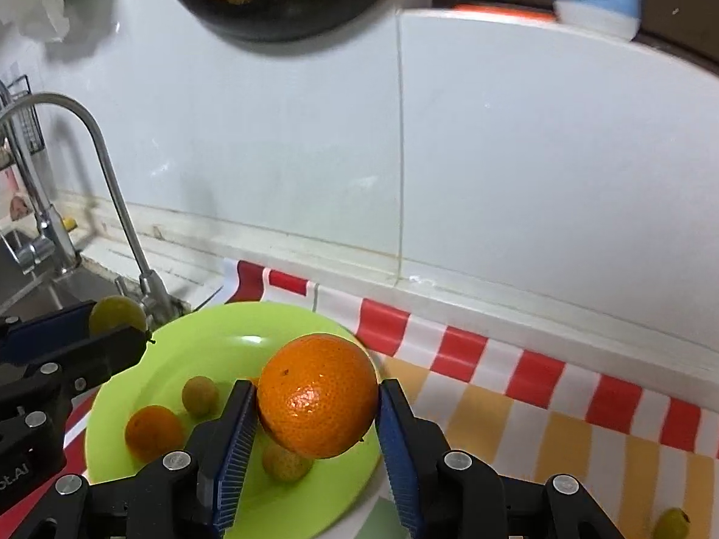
If an outpainting tool extended the scene outward past the orange fruit seen at (318, 385), away from the sink faucet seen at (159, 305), which border would grow, left or right?
right
Which sideways nudge to the orange fruit seen at (318, 385) is the risky one with the sink faucet nearby, left or right from the camera's view?
left
Suppose we store range-from-camera for the orange fruit seen at (318, 385) and the sink faucet. Which gets the maximum of the two ranges, the orange fruit seen at (318, 385) or the sink faucet?
the sink faucet
Would the orange fruit seen at (318, 385) lead if the sink faucet and the orange fruit seen at (318, 385) got reeled in toward the camera together?
yes
Does the part of the lime green plate seen at (227, 343) fall inside the right half of the frame?
no
